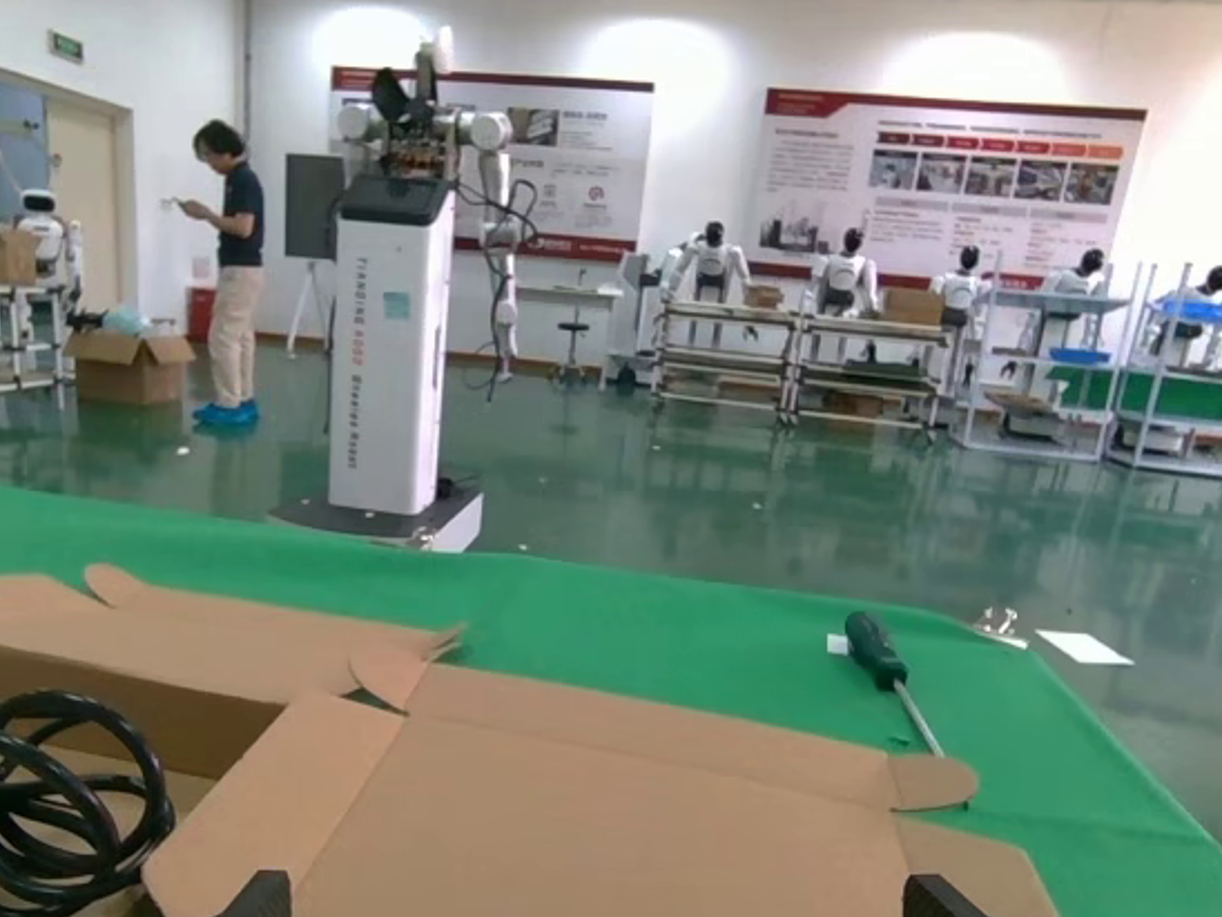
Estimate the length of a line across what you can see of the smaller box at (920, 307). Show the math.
Physical span ≈ 35.9 cm
Edge pixels: (887, 303), (942, 310)
Apparent span = √((942 - 887)² + (310 - 303)²) = 55 px
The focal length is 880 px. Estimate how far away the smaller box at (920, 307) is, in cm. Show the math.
Depth = focal length · physical span / apparent span = 880 · 35.9 / 55 = 574.4 cm
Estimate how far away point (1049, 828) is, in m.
0.482
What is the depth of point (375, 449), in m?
2.597
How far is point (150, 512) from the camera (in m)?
0.856
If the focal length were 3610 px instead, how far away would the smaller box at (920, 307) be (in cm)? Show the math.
Depth = focal length · physical span / apparent span = 3610 · 35.9 / 55 = 2356.3 cm
